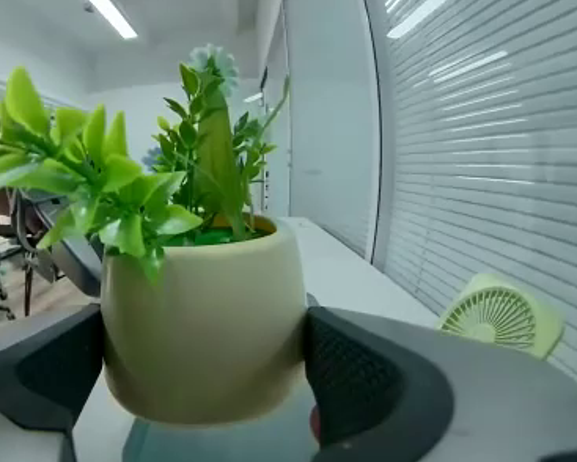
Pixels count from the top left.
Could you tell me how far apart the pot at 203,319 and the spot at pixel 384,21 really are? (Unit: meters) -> 0.775 m
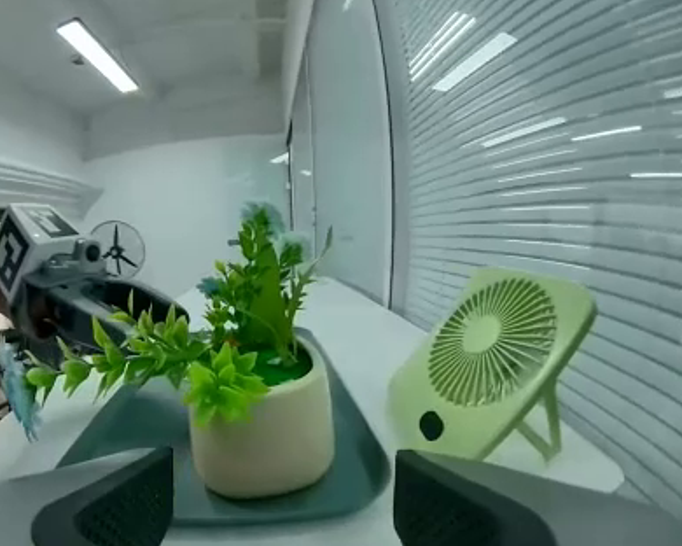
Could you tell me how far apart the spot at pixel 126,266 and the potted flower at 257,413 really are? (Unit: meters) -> 3.784 m
